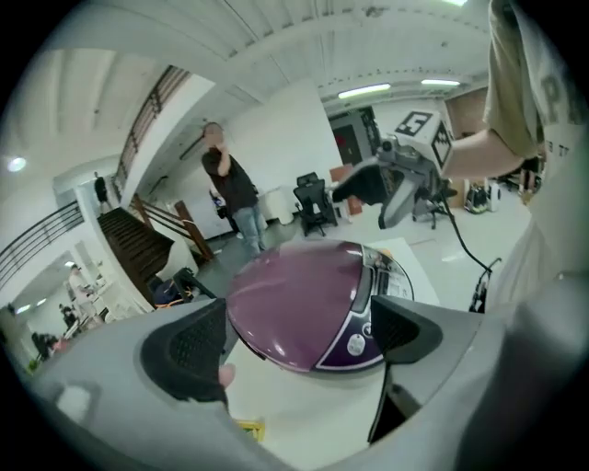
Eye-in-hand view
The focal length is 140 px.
Out of point (343, 114) and point (302, 201), closest to the camera is point (302, 201).
Measured from the camera, point (306, 147) is 2.38 meters away.
Point (276, 228) has a depth from the camera of 2.82 meters.
In the real scene, point (187, 266) and point (343, 114) are separated by 5.38 meters, point to point.
The estimated depth of point (191, 135) from the camera is 2.16 meters.
